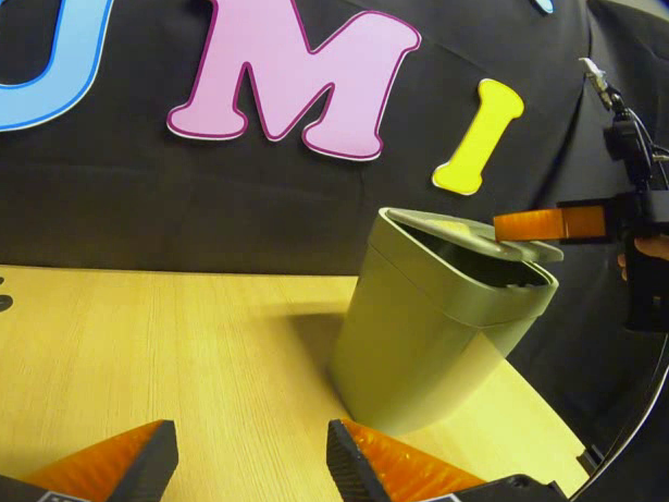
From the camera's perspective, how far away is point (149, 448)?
0.097 metres

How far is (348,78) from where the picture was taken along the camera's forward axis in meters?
0.463

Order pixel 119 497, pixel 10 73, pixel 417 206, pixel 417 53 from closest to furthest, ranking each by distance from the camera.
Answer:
1. pixel 119 497
2. pixel 10 73
3. pixel 417 53
4. pixel 417 206

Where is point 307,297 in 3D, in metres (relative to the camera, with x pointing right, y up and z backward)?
(-0.051, -0.102, -0.664)

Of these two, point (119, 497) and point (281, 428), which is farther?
point (281, 428)

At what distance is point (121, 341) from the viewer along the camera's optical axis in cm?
40.9

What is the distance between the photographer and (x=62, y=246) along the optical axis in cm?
45.4

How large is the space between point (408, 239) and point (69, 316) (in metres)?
0.495

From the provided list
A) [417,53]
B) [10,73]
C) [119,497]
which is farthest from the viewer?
[417,53]

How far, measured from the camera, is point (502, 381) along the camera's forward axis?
0.584 meters

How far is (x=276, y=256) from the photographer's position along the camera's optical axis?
0.635 m

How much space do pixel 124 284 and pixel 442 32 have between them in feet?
2.464

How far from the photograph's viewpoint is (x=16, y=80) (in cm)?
25.0

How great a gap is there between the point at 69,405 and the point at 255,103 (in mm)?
511

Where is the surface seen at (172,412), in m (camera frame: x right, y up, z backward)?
(-0.182, -0.217, -0.337)

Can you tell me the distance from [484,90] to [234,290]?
0.646 metres

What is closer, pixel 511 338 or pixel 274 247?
pixel 511 338

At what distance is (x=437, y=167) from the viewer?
2.033 feet

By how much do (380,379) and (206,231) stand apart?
0.377 meters

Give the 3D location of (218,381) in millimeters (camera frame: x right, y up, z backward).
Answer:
(-146, -196, -409)

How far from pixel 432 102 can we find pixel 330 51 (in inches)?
8.05

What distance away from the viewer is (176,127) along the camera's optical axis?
416 millimetres

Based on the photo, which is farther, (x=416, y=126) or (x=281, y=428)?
(x=416, y=126)
